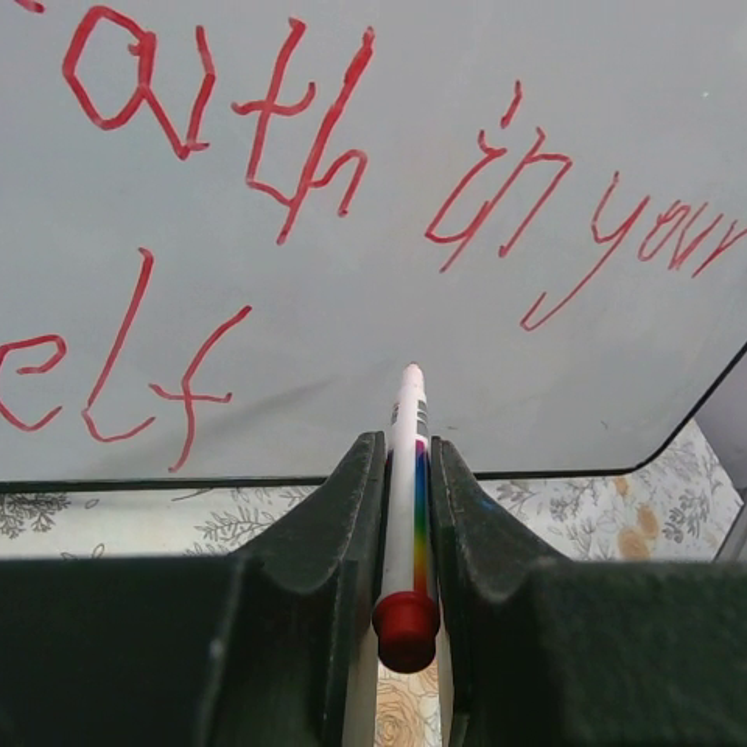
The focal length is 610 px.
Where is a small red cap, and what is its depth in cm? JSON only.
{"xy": [406, 618], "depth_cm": 8.7}
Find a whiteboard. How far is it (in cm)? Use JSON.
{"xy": [213, 213], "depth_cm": 18.1}
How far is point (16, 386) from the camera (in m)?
0.191
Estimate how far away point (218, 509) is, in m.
0.273
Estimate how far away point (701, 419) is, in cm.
67.8
